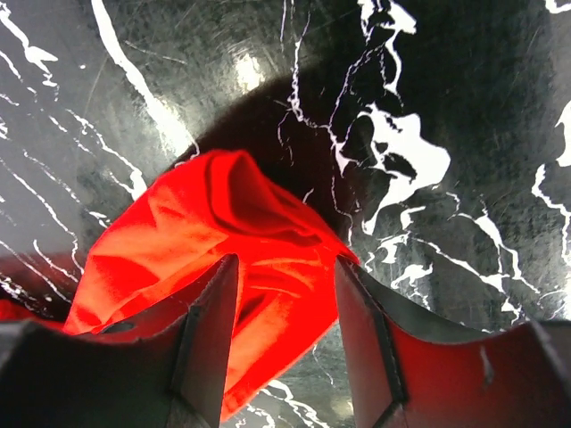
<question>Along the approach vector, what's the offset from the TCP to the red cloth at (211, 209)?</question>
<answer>17 mm</answer>
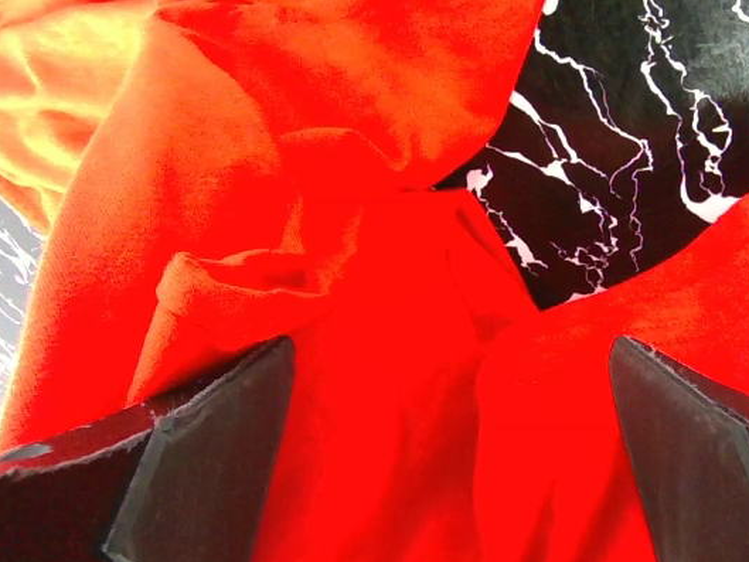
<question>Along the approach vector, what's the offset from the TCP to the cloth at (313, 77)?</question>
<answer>102 mm</answer>
